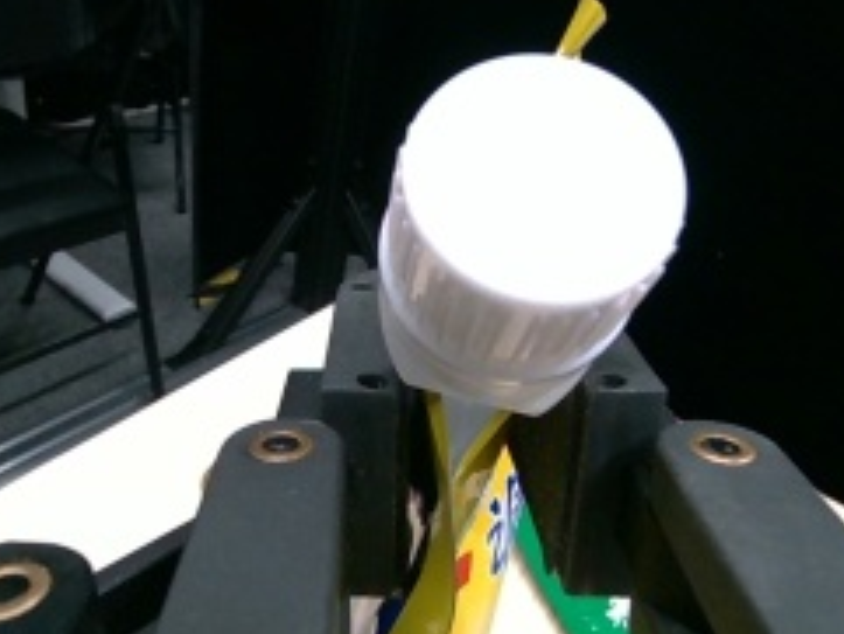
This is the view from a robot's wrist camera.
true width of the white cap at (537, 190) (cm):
2.4
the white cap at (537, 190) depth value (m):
0.066
